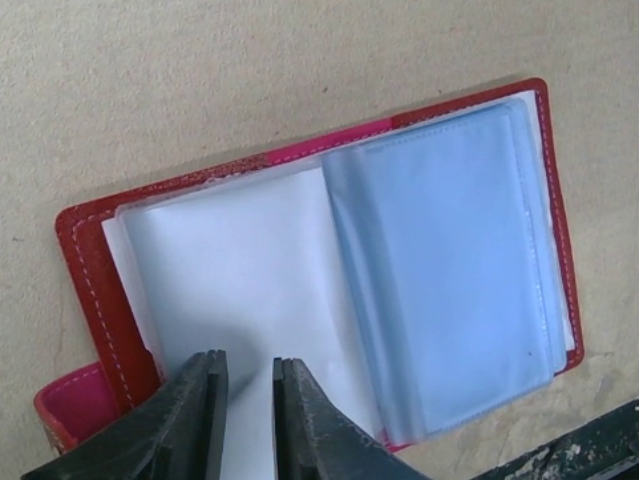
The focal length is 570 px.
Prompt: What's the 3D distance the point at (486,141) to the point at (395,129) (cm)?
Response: About 3 centimetres

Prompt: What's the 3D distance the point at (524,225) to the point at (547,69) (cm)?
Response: About 6 centimetres

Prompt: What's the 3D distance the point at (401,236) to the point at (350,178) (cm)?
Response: About 2 centimetres

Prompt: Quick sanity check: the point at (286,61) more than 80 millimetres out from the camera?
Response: Yep

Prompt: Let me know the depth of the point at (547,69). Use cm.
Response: About 20 centimetres

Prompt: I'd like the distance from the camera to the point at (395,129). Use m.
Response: About 0.18 metres

